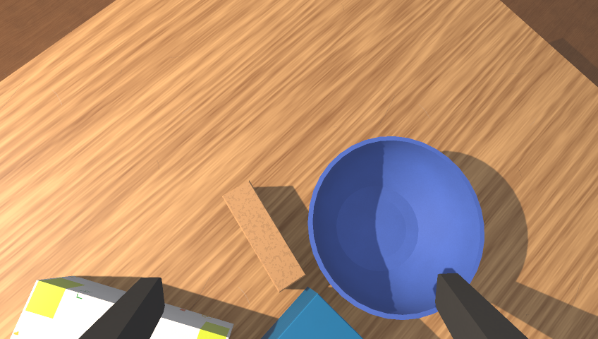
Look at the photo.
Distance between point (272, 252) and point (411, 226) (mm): 112
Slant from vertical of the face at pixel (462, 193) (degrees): 8
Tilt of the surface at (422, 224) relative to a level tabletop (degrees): 39
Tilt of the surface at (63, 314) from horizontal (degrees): 0
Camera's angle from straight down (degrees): 14
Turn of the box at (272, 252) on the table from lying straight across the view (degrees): 58
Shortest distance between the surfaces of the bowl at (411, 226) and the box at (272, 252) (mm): 11
